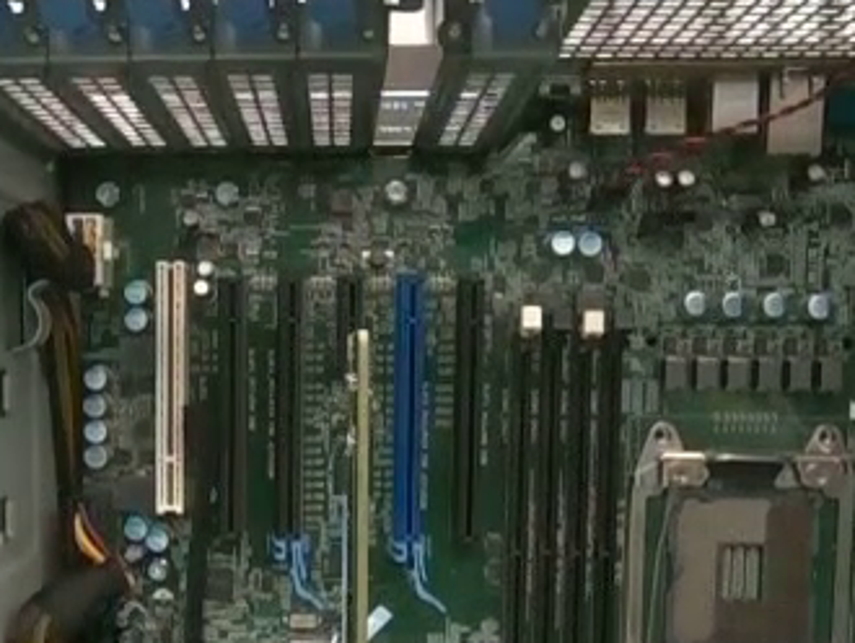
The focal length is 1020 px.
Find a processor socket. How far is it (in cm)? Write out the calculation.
Position in the image: (742, 537)
Edge pixels: (625, 565), (850, 572)
Size in pixels = √((850 − 625)² + (572 − 565)²) = 225 px
True size ≈ 7.8 cm
Distance from the camera = focal length × true size / size in pixels = 1020 × 7.8 / 225 = 35.4 cm
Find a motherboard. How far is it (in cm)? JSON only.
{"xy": [581, 452], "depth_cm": 35.3}
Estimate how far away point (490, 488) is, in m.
0.357
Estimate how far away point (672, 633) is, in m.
0.355
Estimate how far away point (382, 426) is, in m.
0.358
